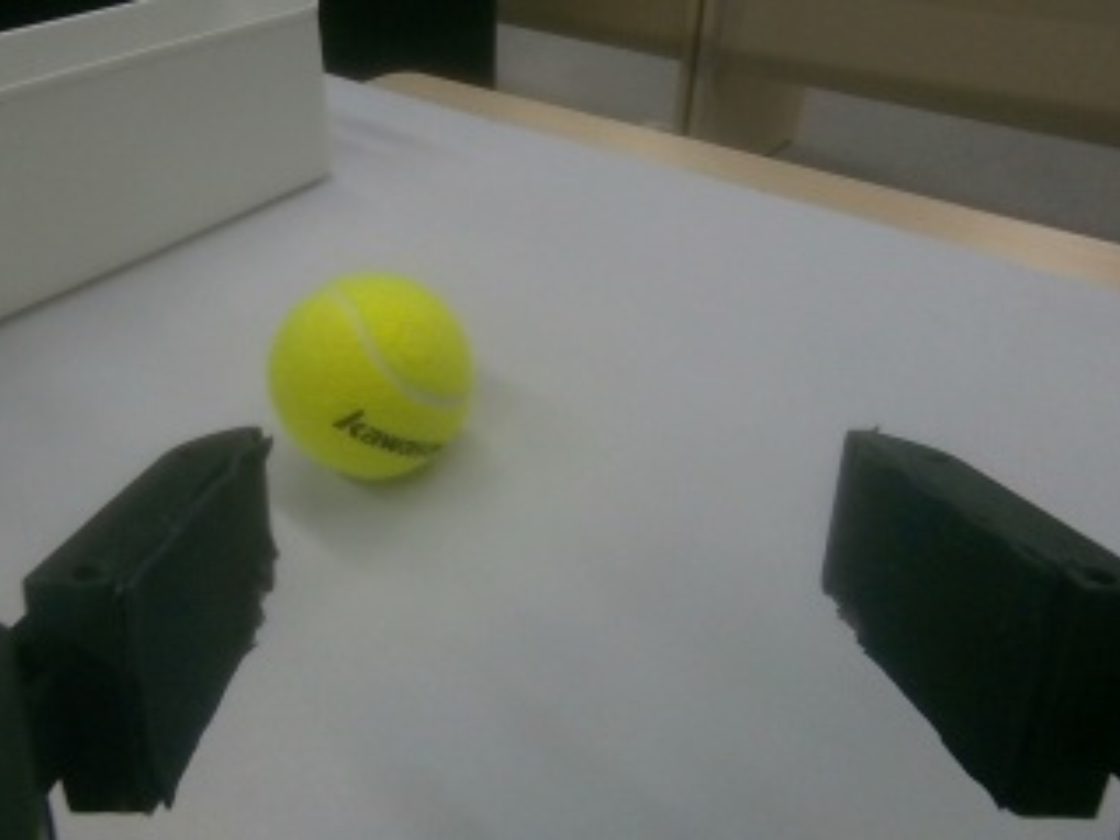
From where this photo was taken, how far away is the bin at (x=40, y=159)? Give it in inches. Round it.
13 inches
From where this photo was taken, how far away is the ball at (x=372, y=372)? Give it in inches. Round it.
9 inches
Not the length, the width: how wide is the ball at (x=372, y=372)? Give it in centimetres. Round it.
6 centimetres
